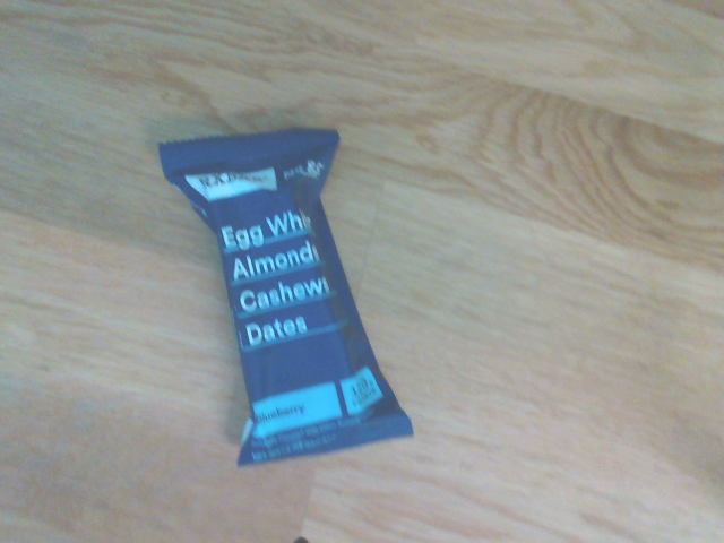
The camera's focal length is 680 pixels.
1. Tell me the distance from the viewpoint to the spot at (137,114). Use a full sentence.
The distance between the lens and the spot at (137,114) is 26.5 cm.
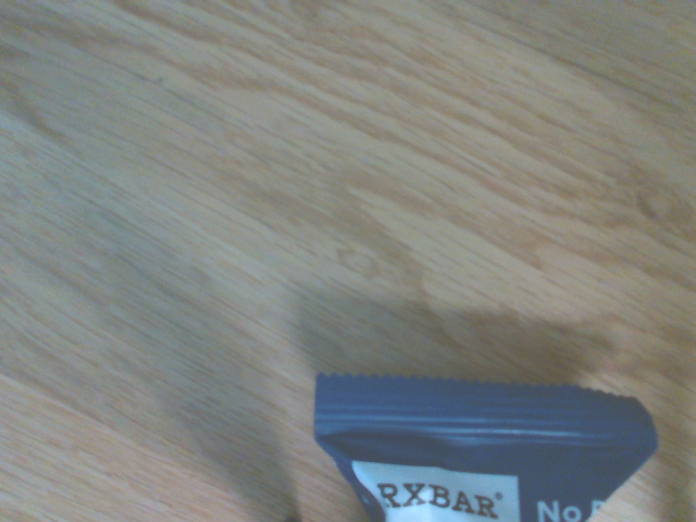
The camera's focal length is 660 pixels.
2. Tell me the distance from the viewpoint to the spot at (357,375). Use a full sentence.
The distance between the lens and the spot at (357,375) is 12.8 cm.
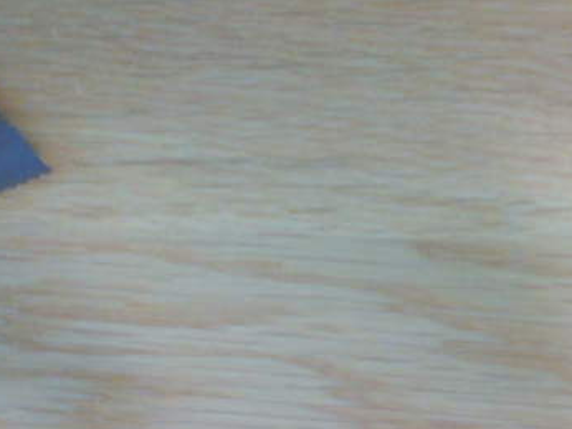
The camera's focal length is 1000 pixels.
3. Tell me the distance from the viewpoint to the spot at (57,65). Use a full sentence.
The distance between the lens and the spot at (57,65) is 20.7 cm.
